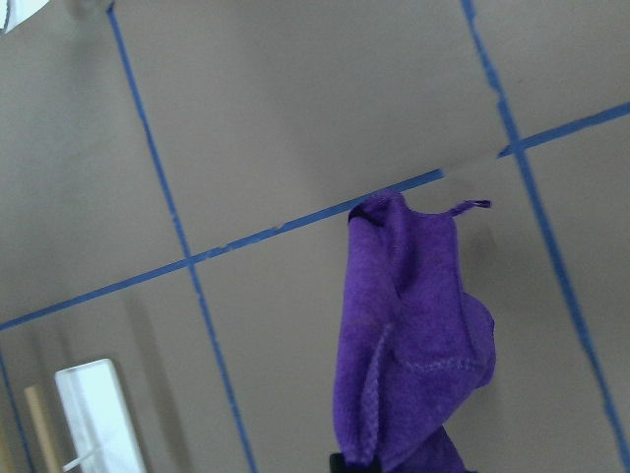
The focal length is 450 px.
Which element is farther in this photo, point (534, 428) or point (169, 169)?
point (169, 169)

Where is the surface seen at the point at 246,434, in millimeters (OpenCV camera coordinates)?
(-85, 243, 556)

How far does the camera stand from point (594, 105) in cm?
40.2

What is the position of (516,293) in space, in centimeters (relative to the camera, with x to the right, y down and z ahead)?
(19.1, 5.6, 43.5)

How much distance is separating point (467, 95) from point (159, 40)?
0.378 m

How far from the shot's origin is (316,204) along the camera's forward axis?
50.4 cm

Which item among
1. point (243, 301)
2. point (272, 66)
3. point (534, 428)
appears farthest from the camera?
point (243, 301)

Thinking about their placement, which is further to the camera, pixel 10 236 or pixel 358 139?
pixel 10 236

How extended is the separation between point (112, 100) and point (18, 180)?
0.213 m

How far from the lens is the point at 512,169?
1.410ft

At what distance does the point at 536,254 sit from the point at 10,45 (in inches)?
29.72

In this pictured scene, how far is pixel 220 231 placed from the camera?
0.552 meters

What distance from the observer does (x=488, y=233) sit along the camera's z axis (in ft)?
1.445

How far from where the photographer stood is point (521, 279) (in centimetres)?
43.2

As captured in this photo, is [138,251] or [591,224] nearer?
[591,224]

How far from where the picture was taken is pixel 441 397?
22.6 cm

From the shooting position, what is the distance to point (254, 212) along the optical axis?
0.533 m

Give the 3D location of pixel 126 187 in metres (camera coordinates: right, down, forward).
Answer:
(-0.250, -0.062, 0.601)

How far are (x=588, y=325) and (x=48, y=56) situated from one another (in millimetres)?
739

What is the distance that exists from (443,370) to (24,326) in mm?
686

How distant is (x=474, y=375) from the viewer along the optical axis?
24.4 centimetres

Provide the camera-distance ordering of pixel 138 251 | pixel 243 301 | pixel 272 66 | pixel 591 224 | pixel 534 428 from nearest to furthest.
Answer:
1. pixel 591 224
2. pixel 534 428
3. pixel 272 66
4. pixel 243 301
5. pixel 138 251

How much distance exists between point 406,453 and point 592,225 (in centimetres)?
30.9
